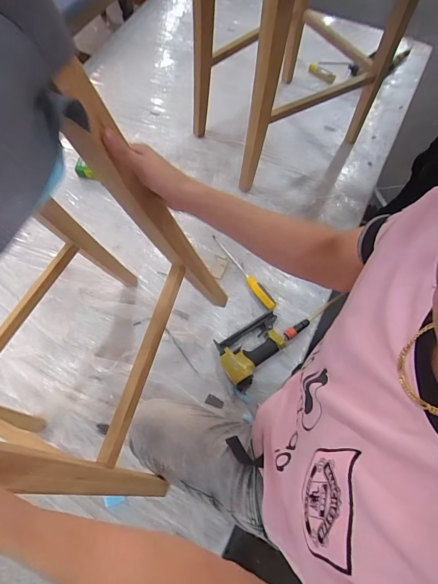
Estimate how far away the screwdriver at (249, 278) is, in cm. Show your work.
Edges: (212, 236), (274, 310)
True size parallel to the image plane ≈ 27.9 cm
Size in pixels = √((274 - 212)² + (310 - 236)²) = 97 px
Focal length ≈ 350 px
Distance from the camera = focal length · true size / size in pixels = 350 · 27.9 / 97 = 100.7 cm
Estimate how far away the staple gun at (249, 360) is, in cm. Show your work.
Edges: (307, 318), (237, 390)
True size parallel to the image plane ≈ 26.1 cm
Size in pixels = √((307 - 237)² + (390 - 318)²) = 100 px
Distance from the camera = focal length · true size / size in pixels = 350 · 26.1 / 100 = 91.3 cm
